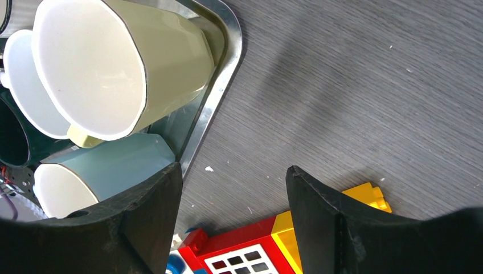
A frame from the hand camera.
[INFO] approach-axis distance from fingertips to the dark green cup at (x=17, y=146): 9 centimetres
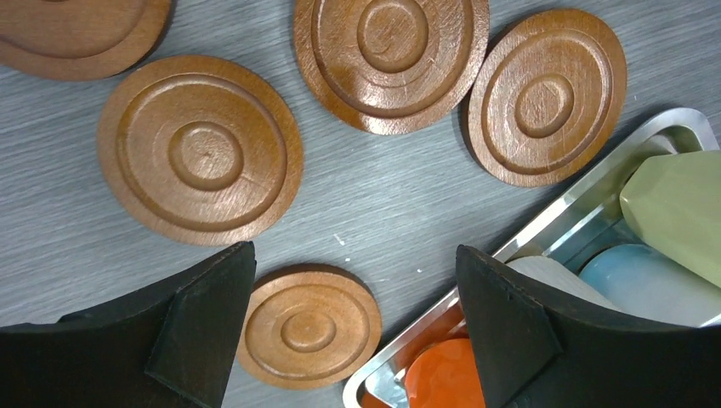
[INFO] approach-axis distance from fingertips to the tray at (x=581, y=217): 9 centimetres
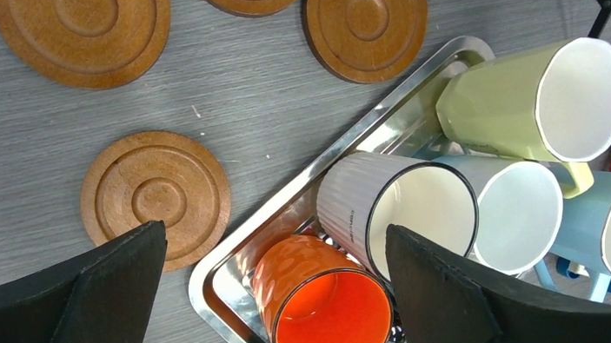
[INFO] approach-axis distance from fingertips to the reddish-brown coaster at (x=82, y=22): 17 centimetres
